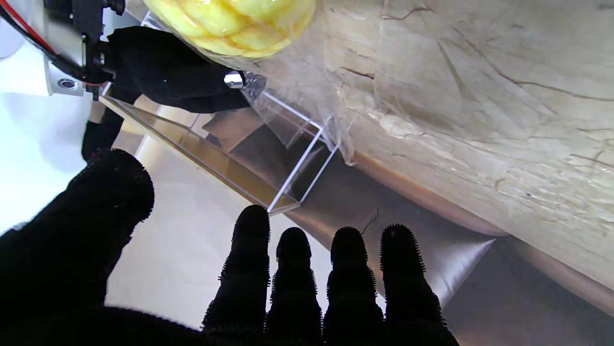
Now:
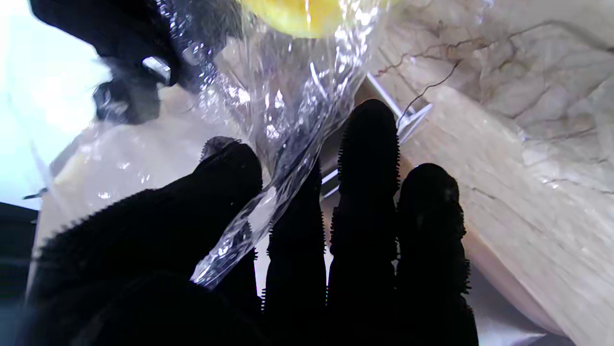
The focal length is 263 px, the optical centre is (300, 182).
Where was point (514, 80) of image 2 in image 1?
[351, 92]
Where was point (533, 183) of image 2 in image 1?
[404, 140]
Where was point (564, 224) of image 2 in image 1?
[433, 158]
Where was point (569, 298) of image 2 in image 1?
[480, 204]
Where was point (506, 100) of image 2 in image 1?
[356, 102]
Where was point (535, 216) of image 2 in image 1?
[423, 159]
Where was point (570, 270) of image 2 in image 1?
[462, 185]
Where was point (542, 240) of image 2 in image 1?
[438, 172]
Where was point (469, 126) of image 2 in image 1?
[358, 118]
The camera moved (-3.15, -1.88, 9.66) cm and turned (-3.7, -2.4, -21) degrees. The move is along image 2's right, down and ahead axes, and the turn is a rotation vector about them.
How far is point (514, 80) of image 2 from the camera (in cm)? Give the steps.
Same point in image 1: (351, 92)
Lens distortion: small
Without the rotation = (351, 92) rotated by (3.7, 2.4, 21) degrees = (397, 99)
Parallax in x = 397 - 514 = -117 px
Pixels from centre = 397 - 300 = 97 px
Depth = (focal length * move right - pixels from centre * move ahead) / parallax = (263 * (-3.15) - 97 * 9.66) / (-117) = (-828.45 - 937.02) / (-117) = -1765.47 / (-117) = 15.1 cm
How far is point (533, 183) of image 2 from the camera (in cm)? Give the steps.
Same point in image 1: (404, 140)
Lens distortion: small
Without the rotation = (404, 140) rotated by (3.7, 2.4, 21) degrees = (429, 165)
Parallax in x = 429 - 533 = -104 px
Pixels from centre = 429 - 300 = 129 px
Depth = (focal length * move right - pixels from centre * move ahead) / parallax = (263 * (-3.15) - 129 * 9.66) / (-104) = (-828.45 - 1246.14) / (-104) = -2074.59 / (-104) = 19.9 cm
